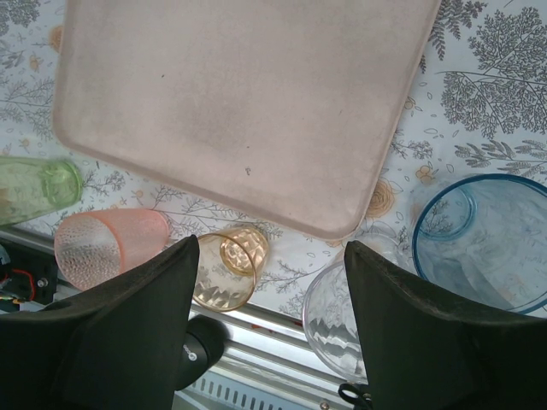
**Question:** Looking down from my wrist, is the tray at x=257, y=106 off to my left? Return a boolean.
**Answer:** true

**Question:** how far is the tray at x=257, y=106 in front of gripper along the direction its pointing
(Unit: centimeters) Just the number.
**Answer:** 21.6

